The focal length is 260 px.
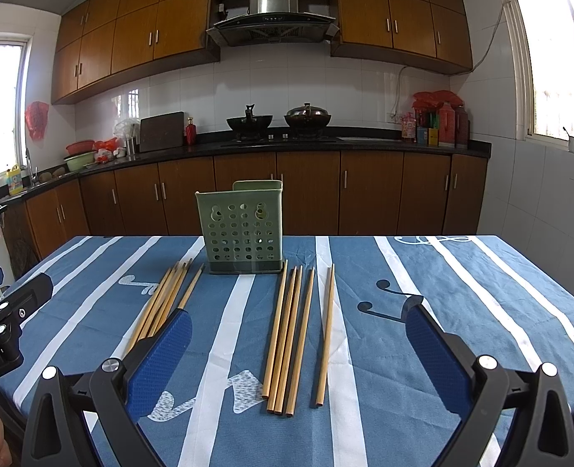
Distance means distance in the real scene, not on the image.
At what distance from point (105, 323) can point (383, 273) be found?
1.502 ft

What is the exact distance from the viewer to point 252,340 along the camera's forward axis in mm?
288

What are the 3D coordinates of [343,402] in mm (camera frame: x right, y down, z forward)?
(52, 162, 204)

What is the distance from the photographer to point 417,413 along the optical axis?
177mm

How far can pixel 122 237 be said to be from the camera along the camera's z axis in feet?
1.90

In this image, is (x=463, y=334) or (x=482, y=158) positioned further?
(x=482, y=158)

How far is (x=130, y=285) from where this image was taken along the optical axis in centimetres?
39.1

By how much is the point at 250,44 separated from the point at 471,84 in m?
1.82

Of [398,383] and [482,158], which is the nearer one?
[398,383]

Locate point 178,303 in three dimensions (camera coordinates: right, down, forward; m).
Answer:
(-0.163, 0.104, 0.351)

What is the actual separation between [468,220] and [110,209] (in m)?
2.66

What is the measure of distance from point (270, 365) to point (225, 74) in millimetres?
2112

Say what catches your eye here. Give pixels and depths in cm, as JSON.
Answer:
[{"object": "table", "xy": [467, 298], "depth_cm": 32.4}]

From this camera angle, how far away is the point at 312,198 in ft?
5.13

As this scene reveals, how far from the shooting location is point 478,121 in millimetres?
1459

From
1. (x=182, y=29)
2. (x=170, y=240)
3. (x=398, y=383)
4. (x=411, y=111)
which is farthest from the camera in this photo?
(x=411, y=111)

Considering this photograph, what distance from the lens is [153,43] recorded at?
1291mm

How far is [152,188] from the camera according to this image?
4.955 feet
